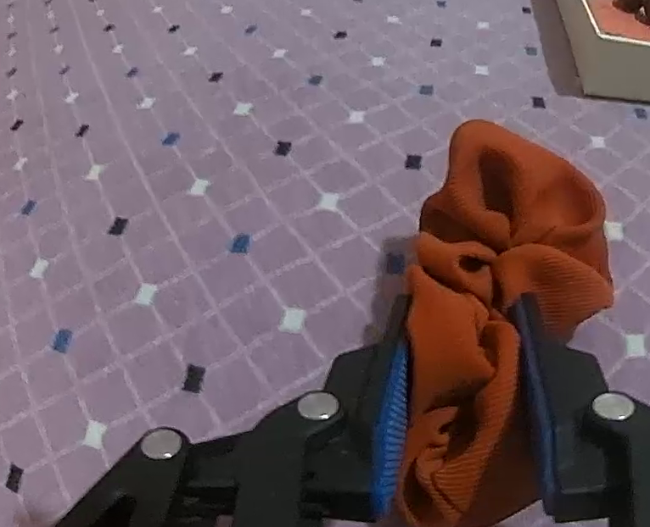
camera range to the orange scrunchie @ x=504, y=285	11.6 cm.
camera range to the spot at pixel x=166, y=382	15.3 cm.
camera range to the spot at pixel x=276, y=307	16.5 cm.
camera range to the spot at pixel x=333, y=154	20.6 cm.
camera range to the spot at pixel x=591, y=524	11.4 cm.
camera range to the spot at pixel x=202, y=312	16.6 cm.
